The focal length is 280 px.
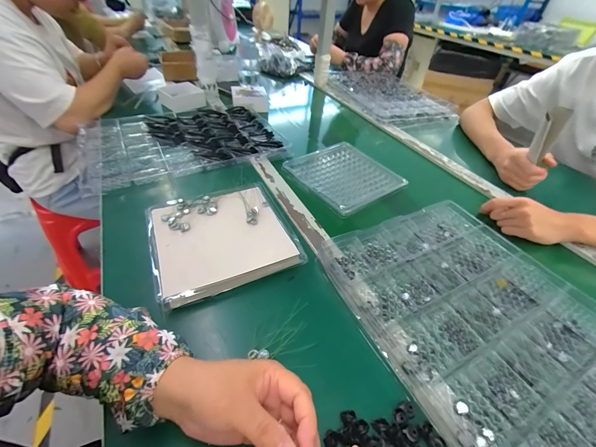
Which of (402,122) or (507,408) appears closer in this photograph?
(507,408)

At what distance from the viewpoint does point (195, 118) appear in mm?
782

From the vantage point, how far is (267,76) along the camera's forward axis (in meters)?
1.294

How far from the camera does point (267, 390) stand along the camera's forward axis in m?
0.224

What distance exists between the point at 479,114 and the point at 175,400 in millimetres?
982

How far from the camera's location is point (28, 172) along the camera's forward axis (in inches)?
33.19

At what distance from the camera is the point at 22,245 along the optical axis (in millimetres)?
1499

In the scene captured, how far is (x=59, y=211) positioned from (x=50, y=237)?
0.492 ft

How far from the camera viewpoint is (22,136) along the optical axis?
30.30 inches

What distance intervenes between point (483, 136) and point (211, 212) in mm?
758

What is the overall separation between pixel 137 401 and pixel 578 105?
116.7 centimetres

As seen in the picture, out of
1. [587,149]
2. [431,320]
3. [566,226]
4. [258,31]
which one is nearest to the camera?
[431,320]

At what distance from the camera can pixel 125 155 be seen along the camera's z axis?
0.621 metres

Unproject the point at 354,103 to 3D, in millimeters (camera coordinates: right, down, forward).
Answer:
(210, -445, 1023)

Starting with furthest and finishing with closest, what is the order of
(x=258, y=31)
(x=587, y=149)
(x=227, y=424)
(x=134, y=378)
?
1. (x=258, y=31)
2. (x=587, y=149)
3. (x=134, y=378)
4. (x=227, y=424)

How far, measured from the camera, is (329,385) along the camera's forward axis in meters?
0.308

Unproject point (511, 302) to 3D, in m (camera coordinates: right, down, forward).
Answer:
(0.311, 0.115, 0.403)

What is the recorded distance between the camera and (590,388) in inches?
12.45

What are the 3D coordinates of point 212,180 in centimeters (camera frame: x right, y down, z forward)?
(-18.2, -9.1, 58.9)

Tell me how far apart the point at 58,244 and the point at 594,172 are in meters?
1.728

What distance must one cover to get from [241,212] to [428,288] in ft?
1.033

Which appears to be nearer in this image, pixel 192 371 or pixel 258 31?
pixel 192 371

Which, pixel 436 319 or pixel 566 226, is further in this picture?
pixel 566 226
